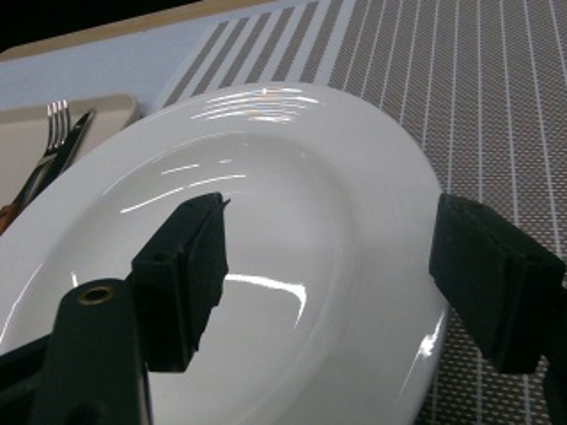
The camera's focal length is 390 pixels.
what is distance of point (119, 335) to the camera
Report lengths in inches. Round it. -> Roughly 2 inches.
what is distance of point (190, 64) to the camera
Report lengths in inches. Round it. -> Roughly 13 inches.
what is distance of point (415, 248) to the camera
Report lengths in inches. Round it. -> Roughly 5 inches.
what is distance of point (149, 202) to the camera
Report lengths in inches. Round it. -> Roughly 8 inches.
what is distance of point (23, 301) to the camera
Report lengths in inches. Round it. -> Roughly 7 inches.
what is distance of point (231, 216) to the camera
Report lengths in inches. Round it. -> Roughly 8 inches.
Using depth, how far is point (149, 202) from point (119, 335)? Report lengths in inches. Round it. -> Roughly 6 inches.
